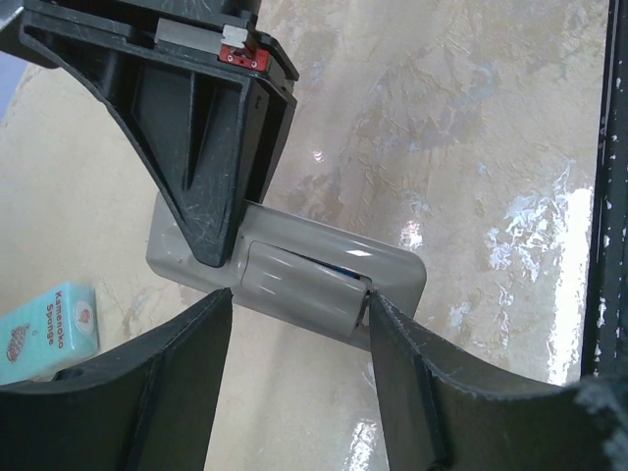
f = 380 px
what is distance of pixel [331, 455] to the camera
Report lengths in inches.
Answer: Around 10.0 in
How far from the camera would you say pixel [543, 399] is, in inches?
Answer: Around 1.6 in
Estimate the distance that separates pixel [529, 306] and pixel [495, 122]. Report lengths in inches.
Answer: Around 5.4 in
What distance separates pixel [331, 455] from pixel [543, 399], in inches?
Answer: Around 9.8 in
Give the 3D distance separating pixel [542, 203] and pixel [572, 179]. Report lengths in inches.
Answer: Around 1.0 in
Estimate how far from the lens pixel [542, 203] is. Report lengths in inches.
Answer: Around 10.1 in
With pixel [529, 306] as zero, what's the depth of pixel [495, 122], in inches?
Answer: Around 1.7 in
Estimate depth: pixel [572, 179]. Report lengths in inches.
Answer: Around 10.0 in
